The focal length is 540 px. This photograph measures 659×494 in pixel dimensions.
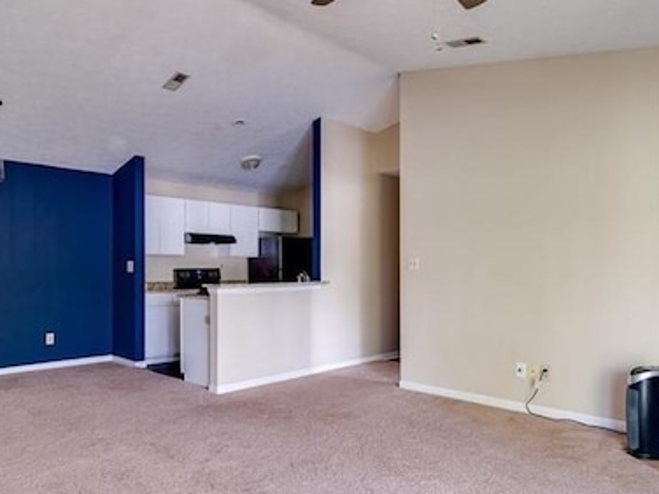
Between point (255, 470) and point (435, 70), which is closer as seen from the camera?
point (255, 470)

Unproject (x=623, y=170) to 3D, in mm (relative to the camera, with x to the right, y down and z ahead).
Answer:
(2024, -529, 3838)

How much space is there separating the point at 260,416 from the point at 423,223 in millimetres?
2128

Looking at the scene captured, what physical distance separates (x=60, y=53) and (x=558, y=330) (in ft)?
13.7

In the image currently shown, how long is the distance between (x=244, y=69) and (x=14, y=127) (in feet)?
7.23

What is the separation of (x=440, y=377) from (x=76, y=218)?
13.9 feet

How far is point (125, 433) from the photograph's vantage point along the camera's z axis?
3.54 meters

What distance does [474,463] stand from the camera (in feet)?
10.2

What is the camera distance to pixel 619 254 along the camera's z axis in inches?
152

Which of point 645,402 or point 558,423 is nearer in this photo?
point 645,402

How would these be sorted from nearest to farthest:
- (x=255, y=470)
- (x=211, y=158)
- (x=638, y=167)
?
1. (x=255, y=470)
2. (x=638, y=167)
3. (x=211, y=158)

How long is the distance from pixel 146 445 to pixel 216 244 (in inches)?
149

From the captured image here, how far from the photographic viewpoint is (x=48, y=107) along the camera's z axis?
14.7ft

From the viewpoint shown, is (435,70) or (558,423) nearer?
(558,423)

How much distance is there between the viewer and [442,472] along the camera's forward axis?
2.98 meters

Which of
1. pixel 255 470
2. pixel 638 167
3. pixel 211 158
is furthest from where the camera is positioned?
pixel 211 158

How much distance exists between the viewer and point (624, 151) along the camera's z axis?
151 inches

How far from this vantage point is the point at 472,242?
14.7 feet

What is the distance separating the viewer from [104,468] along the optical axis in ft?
9.64

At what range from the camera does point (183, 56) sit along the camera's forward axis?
408 cm

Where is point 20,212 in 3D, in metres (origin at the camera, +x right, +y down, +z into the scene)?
(-3.25, -0.36, 5.44)

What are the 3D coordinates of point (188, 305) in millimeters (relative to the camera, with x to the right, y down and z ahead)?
(-1411, 583, 5251)

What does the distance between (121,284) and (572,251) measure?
4615 mm
